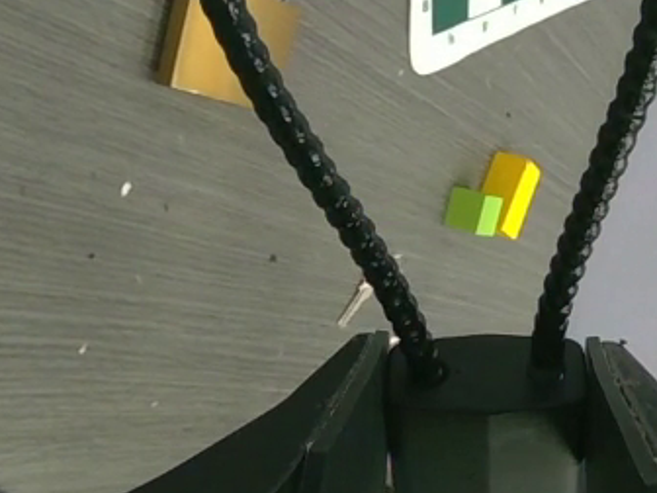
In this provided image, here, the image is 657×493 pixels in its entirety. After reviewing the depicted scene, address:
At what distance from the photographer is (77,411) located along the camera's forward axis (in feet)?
1.132

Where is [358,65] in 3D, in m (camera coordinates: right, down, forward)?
(0.017, -0.088, 0.417)

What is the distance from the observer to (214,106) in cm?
35.5

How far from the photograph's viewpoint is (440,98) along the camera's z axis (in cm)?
48.2

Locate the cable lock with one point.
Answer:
(485, 462)

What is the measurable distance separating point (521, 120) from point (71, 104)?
34.2 cm

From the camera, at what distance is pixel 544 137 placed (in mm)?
602

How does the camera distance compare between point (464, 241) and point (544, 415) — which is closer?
point (544, 415)

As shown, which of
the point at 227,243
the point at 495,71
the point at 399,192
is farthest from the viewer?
the point at 495,71

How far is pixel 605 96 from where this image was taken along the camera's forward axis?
67.6 cm

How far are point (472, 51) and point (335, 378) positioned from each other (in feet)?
1.319

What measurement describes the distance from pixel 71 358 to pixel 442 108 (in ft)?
0.827

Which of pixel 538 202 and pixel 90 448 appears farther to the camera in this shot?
pixel 538 202

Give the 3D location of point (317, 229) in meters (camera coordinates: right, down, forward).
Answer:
(-0.003, -0.008, 0.429)

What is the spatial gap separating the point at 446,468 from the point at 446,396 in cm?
1.1

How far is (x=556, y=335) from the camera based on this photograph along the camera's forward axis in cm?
12.5

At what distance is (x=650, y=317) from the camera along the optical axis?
752 mm

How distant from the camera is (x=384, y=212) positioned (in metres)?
0.470
